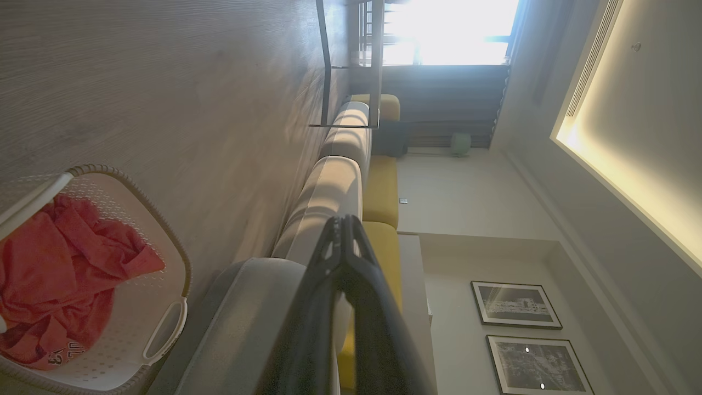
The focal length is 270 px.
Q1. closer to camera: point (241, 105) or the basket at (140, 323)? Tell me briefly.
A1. I'd say the basket at (140, 323).

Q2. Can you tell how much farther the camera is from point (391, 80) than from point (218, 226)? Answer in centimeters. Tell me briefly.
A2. Depth difference is 312.0 centimeters.

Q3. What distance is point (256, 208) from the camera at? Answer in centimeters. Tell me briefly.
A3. I'd say 108.2 centimeters.

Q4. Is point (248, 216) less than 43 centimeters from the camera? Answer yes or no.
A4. No.

